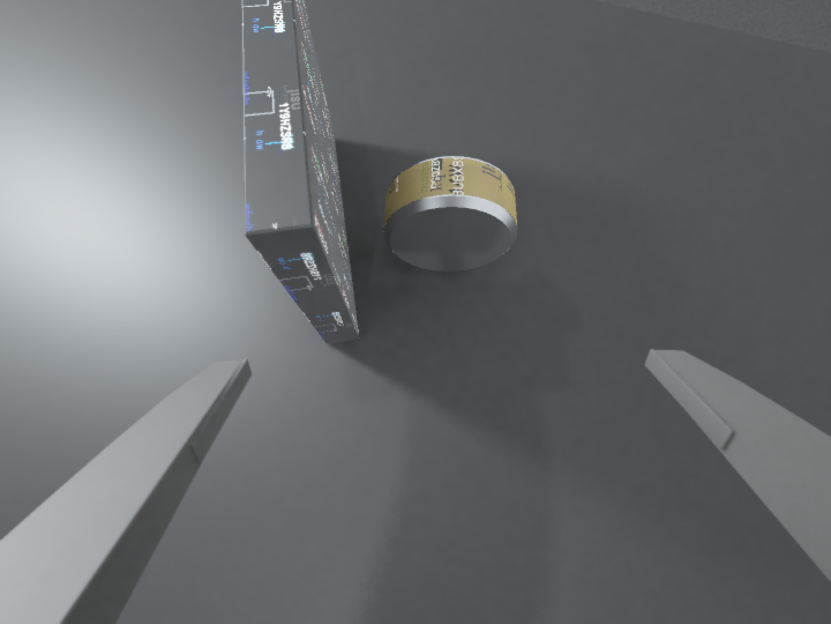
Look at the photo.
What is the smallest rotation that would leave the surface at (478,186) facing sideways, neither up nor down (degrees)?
~75°.
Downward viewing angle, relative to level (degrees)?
~70°.
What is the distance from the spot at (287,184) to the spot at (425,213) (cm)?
~9 centimetres.
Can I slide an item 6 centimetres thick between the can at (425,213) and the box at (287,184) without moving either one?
No.
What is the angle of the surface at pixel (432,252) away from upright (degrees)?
~0°.
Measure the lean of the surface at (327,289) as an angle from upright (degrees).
~0°.
